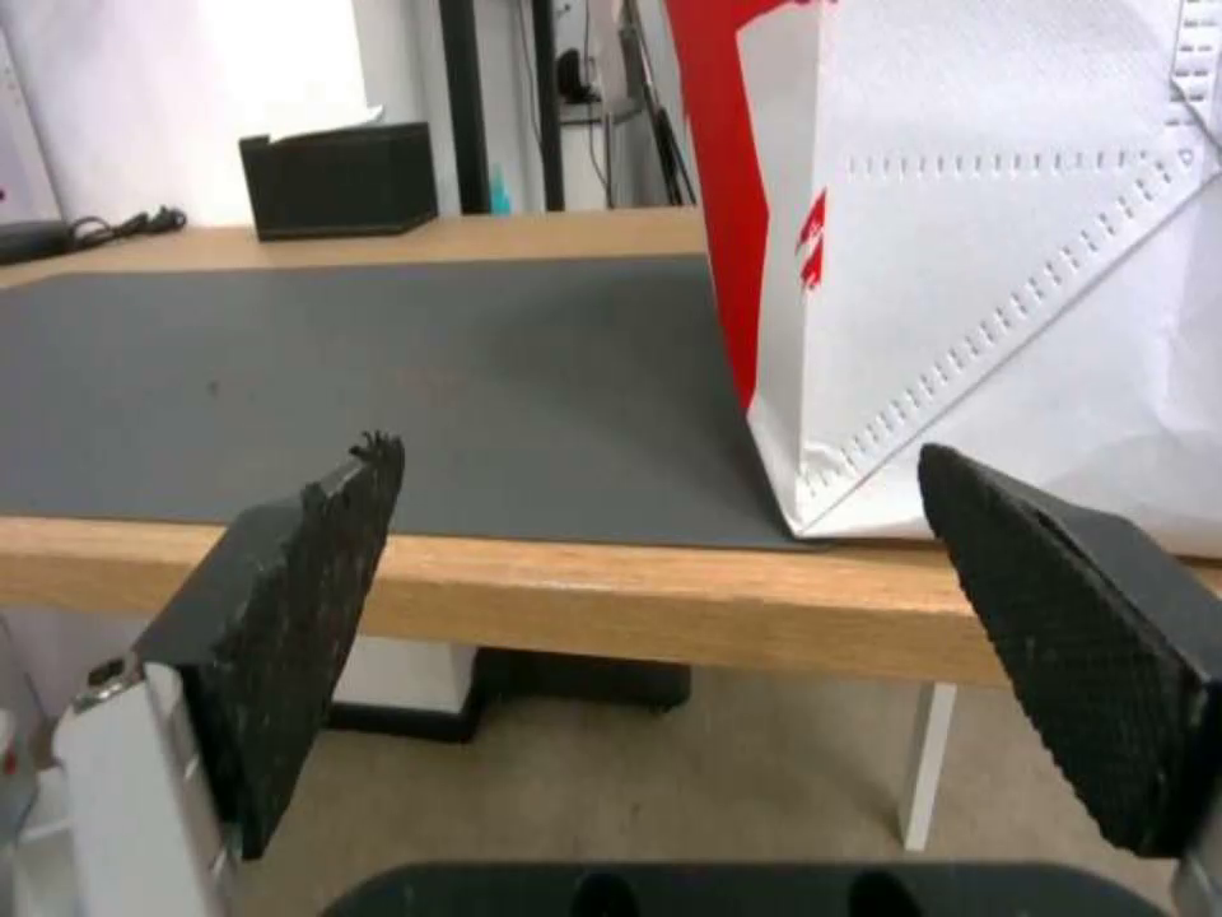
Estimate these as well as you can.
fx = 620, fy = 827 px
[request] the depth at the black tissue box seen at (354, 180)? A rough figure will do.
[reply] Its depth is about 30 in.
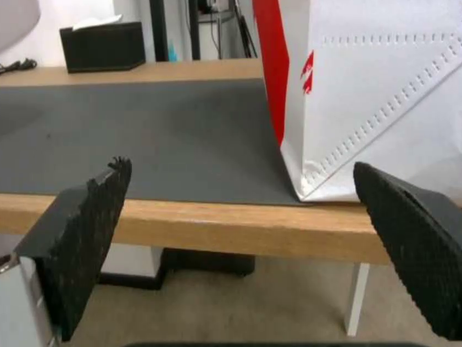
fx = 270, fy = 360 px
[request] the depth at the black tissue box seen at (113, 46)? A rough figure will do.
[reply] Its depth is about 30 in.
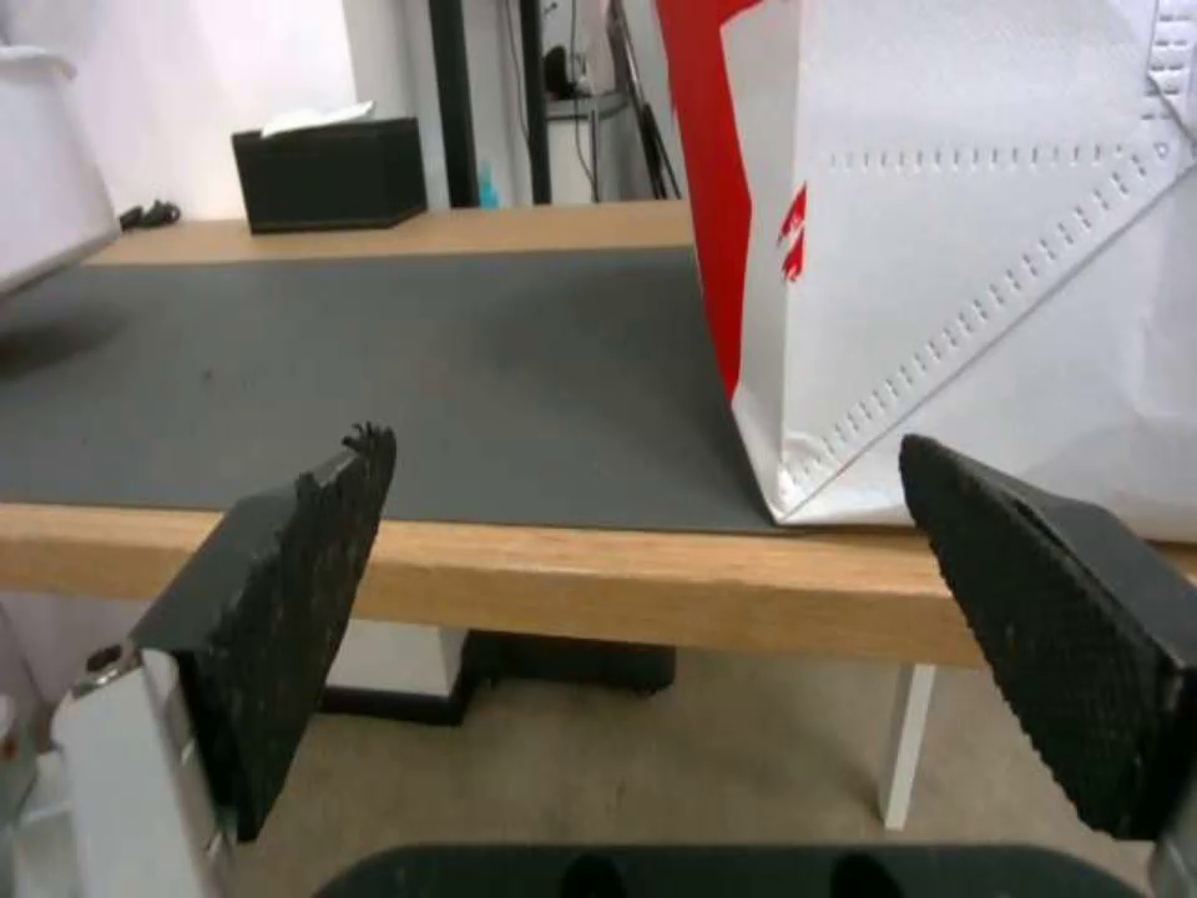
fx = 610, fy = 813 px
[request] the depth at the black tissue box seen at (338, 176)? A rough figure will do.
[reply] Its depth is about 30 in.
